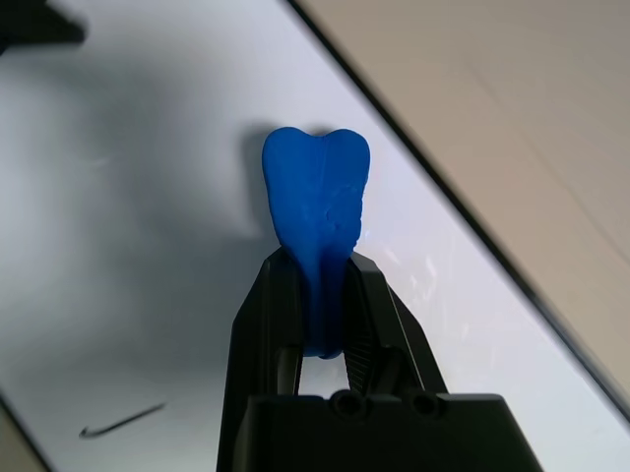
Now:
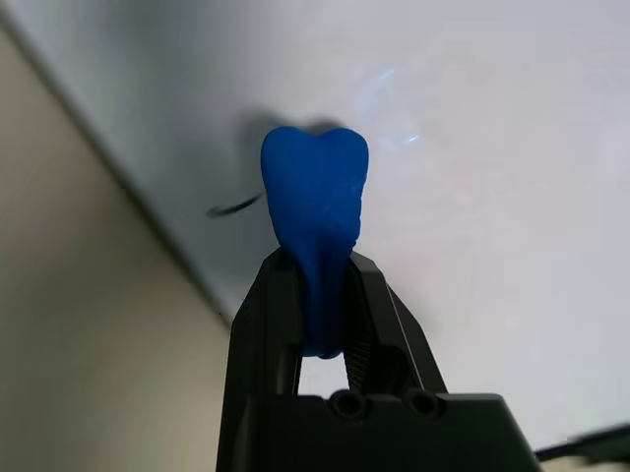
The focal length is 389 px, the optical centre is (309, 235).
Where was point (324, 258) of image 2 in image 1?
moved
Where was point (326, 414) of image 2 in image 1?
on the gripper
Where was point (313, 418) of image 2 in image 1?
on the gripper
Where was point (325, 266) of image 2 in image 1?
moved
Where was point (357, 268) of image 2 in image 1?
on the gripper
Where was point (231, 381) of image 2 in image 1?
on the gripper
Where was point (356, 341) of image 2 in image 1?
on the gripper
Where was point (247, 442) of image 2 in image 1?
on the gripper
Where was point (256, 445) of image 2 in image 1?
on the gripper
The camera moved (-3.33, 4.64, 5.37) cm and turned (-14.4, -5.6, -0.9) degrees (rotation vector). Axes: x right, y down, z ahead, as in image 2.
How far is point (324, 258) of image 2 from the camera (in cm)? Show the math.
Match in image 1: it moved, so can't triangulate
Depth ≈ 11.8 cm
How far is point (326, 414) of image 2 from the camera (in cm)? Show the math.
Match in image 1: it moves with the camera, so can't triangulate
Depth ≈ 6.4 cm
